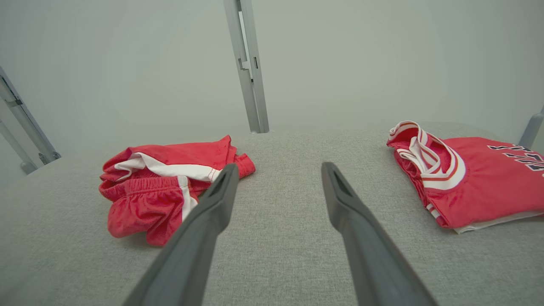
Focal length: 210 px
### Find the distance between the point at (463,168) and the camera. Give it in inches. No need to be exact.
around 10 in

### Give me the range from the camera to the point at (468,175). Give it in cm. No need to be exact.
around 24 cm

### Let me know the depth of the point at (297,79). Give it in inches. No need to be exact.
around 27 in

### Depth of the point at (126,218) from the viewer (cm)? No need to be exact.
around 22 cm

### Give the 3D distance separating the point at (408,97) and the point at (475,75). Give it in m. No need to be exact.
around 0.20 m

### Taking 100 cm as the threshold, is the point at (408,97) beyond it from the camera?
no

